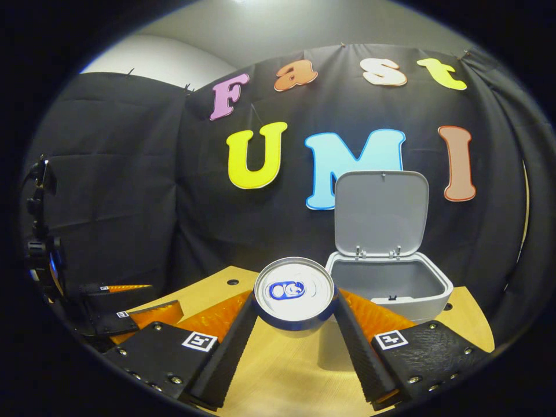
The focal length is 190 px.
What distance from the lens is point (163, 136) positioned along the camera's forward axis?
85.7 cm

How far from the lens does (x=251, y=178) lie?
71.7cm

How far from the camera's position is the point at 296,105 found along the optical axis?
623mm

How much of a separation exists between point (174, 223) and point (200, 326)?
3.131ft

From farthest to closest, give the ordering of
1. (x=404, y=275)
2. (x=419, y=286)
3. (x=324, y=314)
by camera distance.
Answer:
1. (x=404, y=275)
2. (x=419, y=286)
3. (x=324, y=314)

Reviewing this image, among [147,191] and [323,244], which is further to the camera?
[147,191]

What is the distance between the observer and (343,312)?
101 millimetres

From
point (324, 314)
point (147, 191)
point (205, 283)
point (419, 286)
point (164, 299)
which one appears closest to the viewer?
point (324, 314)

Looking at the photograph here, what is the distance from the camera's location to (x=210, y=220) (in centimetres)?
85.3

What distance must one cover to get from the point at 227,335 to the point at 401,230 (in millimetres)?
353

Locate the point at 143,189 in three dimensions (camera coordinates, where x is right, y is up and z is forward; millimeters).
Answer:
(-764, 127, 835)

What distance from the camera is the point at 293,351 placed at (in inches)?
12.33

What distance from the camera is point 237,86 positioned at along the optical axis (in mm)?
742

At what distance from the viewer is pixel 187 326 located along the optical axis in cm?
7.5

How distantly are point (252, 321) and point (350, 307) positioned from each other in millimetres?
72

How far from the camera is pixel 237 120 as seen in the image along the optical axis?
75.7 centimetres

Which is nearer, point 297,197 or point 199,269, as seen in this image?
point 297,197

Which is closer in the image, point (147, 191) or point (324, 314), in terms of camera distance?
point (324, 314)

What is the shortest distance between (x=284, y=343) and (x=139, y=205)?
1019 mm

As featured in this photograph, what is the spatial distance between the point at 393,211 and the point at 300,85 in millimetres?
687

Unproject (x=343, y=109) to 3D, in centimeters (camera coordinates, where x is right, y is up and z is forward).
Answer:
(22.4, 40.6, 53.7)

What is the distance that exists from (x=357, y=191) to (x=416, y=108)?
19.64 inches

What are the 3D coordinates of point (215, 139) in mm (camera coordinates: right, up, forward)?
(-318, 385, 820)
